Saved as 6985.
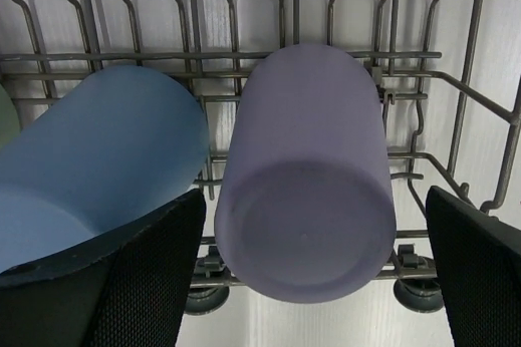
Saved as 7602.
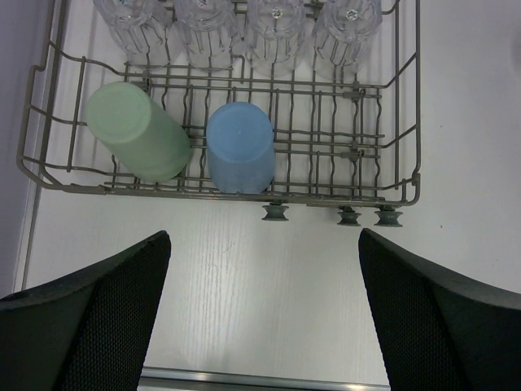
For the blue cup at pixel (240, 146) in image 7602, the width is 6.1 cm.
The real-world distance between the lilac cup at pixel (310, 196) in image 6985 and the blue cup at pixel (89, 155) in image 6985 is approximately 8.4 cm.
